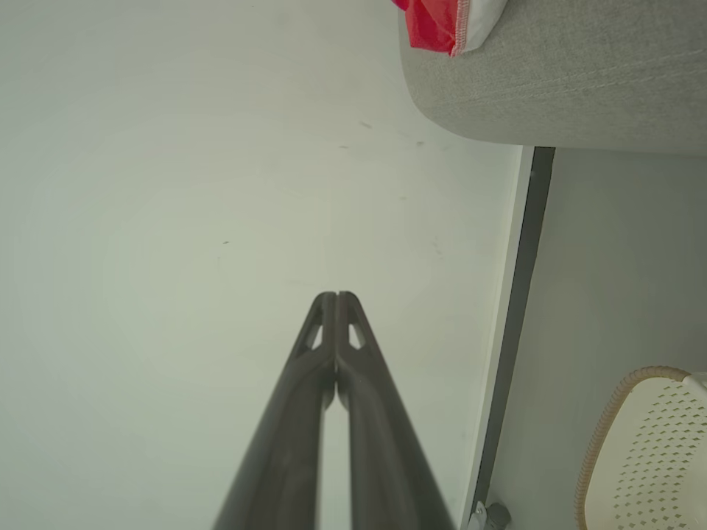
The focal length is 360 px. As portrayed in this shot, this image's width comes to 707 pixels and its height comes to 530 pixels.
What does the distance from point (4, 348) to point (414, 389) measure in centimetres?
82.2

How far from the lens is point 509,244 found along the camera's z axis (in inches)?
26.81

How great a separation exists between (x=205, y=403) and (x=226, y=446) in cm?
13.6

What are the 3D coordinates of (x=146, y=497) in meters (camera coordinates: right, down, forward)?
(-0.517, 0.580, 0.836)

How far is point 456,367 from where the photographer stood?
781 millimetres

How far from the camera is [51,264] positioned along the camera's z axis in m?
0.601

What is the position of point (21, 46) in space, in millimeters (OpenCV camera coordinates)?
(-462, -305, 489)

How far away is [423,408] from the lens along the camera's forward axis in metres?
0.817

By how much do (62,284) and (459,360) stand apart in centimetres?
78.5

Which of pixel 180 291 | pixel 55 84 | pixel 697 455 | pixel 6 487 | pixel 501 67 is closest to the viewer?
pixel 501 67

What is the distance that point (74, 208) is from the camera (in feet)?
1.893

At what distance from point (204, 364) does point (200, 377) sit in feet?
0.108

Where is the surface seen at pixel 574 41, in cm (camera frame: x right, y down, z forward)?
(10.8, -10.9, 17.7)

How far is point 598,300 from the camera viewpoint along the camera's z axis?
569 millimetres

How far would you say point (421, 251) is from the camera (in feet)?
2.199

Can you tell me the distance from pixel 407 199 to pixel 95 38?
51.4cm

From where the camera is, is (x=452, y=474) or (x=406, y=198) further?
(x=452, y=474)

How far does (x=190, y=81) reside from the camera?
1.754 feet

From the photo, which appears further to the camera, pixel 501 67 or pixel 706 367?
pixel 706 367

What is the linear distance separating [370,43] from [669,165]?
0.435 metres

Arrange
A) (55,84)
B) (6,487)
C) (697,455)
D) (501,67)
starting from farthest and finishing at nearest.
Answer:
(6,487), (55,84), (697,455), (501,67)

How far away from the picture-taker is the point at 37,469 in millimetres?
753

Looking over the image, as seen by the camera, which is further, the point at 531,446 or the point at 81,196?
the point at 531,446
